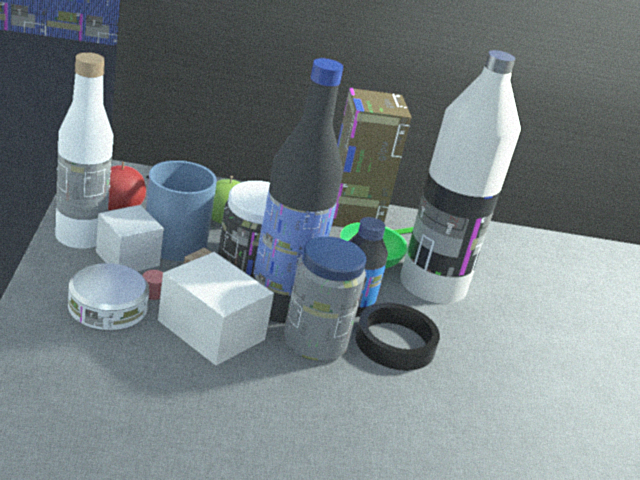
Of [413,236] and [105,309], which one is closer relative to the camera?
[105,309]

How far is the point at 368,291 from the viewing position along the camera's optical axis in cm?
105.3

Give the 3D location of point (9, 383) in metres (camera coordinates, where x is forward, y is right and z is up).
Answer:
(0.873, -0.300, -0.139)

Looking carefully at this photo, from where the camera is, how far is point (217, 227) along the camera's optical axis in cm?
118.3

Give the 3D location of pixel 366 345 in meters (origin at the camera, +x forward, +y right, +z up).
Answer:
(1.005, 0.052, -0.117)

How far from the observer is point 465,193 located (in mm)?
1046

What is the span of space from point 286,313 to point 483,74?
0.349 m

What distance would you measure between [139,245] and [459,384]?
39.8cm

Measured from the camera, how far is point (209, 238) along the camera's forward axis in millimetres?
1157

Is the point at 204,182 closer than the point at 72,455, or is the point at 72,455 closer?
the point at 72,455

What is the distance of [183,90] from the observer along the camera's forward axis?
1.594 meters

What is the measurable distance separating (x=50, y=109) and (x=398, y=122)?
193.4cm

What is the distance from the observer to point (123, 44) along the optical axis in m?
1.550

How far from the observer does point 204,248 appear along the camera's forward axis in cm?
107.5

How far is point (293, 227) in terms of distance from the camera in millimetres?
967

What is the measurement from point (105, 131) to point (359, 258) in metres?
0.329

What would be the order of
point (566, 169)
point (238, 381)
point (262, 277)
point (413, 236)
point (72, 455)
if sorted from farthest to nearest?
point (566, 169) → point (413, 236) → point (262, 277) → point (238, 381) → point (72, 455)
